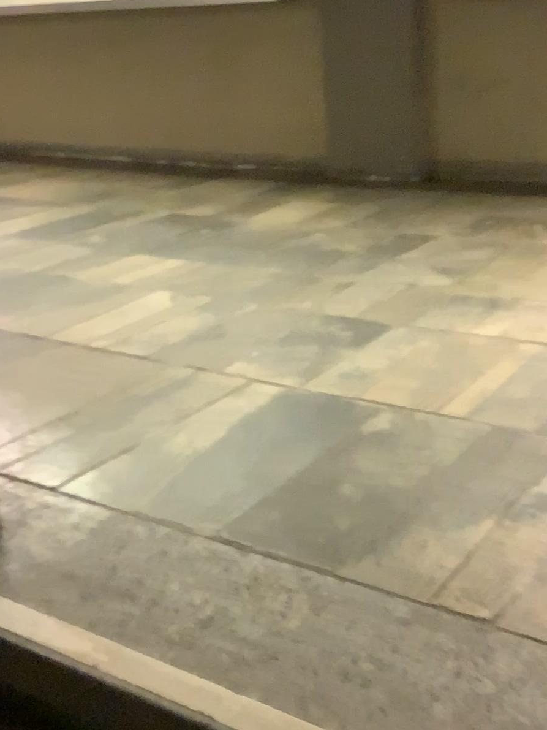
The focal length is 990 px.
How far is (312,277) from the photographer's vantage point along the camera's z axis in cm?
286

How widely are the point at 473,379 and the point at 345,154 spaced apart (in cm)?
251

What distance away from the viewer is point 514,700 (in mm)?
1124

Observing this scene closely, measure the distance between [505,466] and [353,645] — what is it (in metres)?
0.56

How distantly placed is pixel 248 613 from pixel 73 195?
326 centimetres

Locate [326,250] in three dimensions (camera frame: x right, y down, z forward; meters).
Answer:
(0.17, -0.36, 3.14)

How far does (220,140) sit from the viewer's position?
485 cm

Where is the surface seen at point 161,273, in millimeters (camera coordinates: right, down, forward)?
(-341, -279, 3025)

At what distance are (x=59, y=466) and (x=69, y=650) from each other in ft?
1.81

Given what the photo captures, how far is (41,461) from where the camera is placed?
6.01ft

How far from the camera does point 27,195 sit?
14.4 ft

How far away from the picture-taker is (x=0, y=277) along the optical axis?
3.12 m

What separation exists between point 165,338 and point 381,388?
654mm

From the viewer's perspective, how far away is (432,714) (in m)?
1.11

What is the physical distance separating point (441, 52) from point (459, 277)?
163 cm

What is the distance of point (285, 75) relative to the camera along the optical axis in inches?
179

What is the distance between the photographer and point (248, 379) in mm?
2159

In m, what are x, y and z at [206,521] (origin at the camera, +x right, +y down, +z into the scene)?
(-0.11, 0.25, 1.58)
